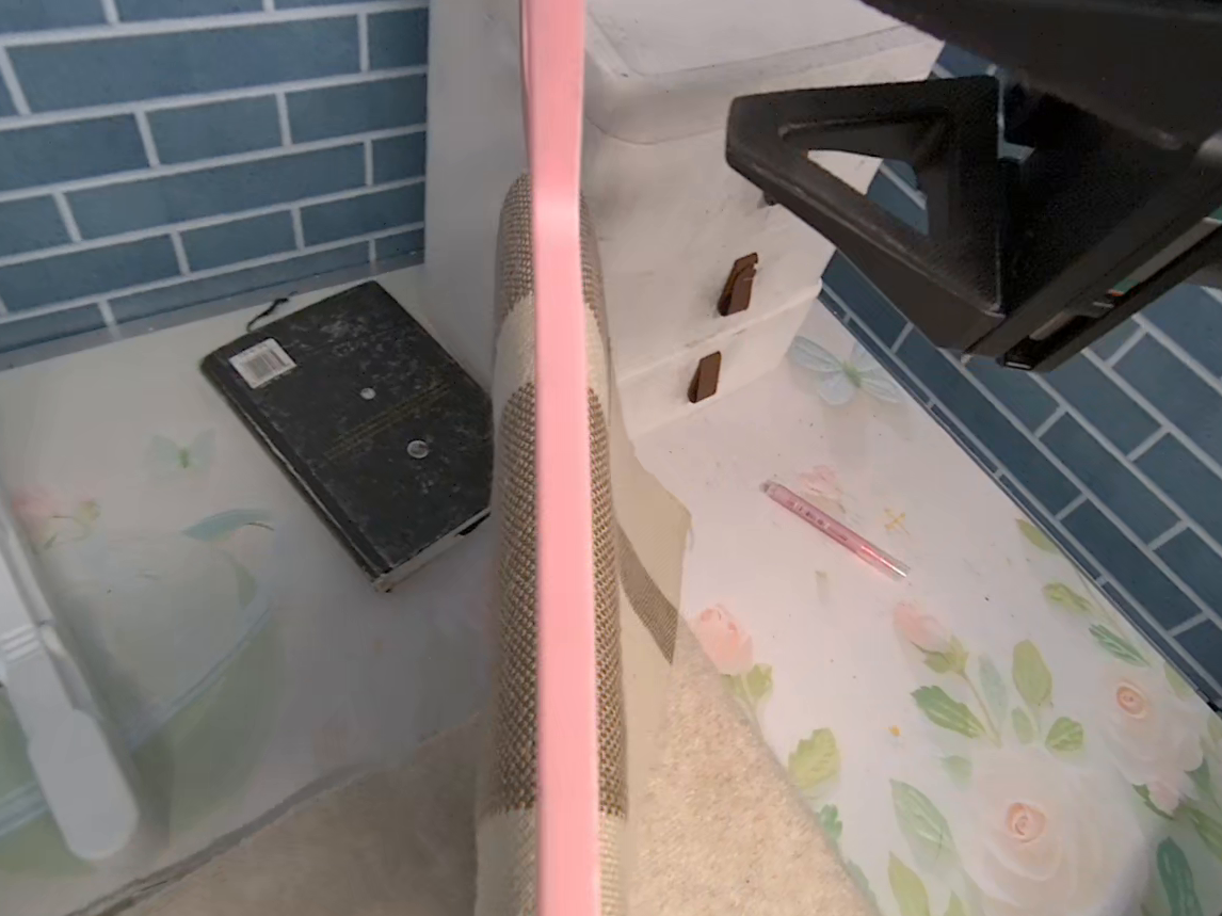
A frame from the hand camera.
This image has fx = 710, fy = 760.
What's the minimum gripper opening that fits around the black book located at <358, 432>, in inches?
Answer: 5.9
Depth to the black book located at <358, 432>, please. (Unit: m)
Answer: 0.495
